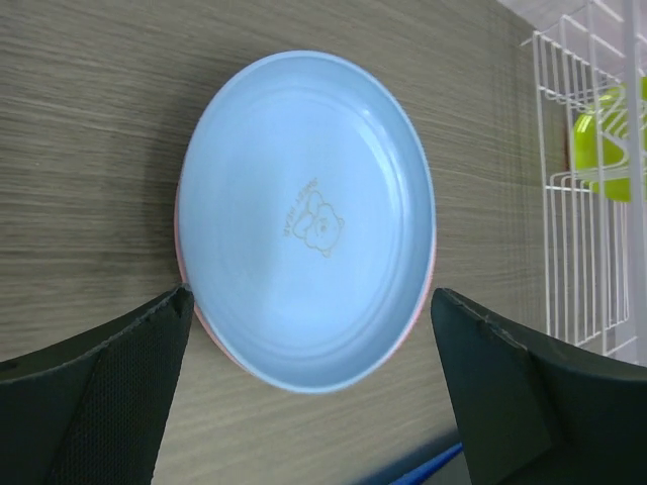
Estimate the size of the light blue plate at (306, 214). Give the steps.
Real span ≈ 19.2 cm
Edge pixels: (306, 52), (306, 391)
Apparent span = 391 - 52 = 339 px
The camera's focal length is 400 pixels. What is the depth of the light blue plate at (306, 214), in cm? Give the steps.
Distance from the camera = focal length * real span / apparent span = 400 * 19.2 / 339 = 22.7 cm
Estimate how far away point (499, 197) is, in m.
0.421
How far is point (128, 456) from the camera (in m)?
0.098
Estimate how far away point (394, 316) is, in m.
0.288
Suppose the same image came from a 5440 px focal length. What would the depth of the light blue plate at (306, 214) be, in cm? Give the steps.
Distance from the camera = focal length * real span / apparent span = 5440 * 19.2 / 339 = 308.1 cm
